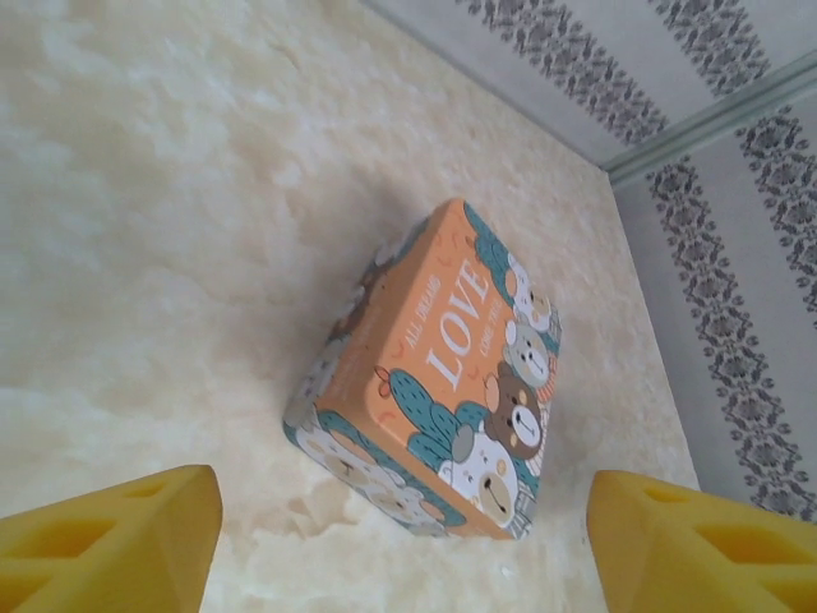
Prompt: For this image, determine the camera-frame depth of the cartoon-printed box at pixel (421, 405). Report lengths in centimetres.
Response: Approximately 24.1 cm.

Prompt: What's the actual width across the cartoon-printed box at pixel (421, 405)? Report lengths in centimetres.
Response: Approximately 14.1 cm.

